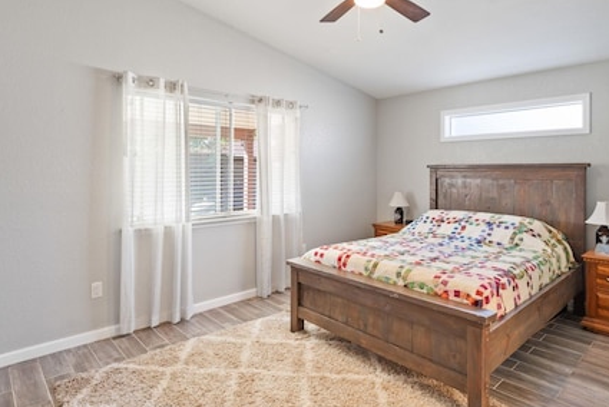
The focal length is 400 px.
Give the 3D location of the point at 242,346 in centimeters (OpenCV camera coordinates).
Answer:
(-47, 111, 327)

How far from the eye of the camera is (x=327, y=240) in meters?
5.20

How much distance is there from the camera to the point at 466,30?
3327mm

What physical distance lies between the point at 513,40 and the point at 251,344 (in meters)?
3.48

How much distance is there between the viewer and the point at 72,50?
3.28 meters

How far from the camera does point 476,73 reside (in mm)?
4195

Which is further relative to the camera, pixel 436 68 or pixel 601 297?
pixel 436 68

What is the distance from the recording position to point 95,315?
11.6 feet

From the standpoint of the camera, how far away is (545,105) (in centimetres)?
391

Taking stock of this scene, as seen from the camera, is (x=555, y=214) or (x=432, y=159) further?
(x=432, y=159)

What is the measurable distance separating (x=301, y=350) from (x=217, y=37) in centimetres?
307

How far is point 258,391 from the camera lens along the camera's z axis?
2.61m

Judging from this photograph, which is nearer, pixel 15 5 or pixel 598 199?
pixel 15 5

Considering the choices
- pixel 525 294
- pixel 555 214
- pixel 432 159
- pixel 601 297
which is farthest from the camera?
pixel 432 159

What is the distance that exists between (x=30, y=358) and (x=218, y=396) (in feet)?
5.40

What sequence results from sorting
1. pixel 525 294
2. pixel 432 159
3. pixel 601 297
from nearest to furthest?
1. pixel 525 294
2. pixel 601 297
3. pixel 432 159

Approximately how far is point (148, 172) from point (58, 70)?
1026 millimetres

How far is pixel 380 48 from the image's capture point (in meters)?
3.98

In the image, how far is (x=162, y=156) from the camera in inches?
145

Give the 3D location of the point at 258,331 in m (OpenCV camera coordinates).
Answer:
(-0.38, 1.09, 3.54)

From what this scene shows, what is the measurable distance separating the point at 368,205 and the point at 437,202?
3.75ft

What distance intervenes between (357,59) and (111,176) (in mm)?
2779

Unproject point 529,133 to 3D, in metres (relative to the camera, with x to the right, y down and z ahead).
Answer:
(2.43, -0.75, 4.00)
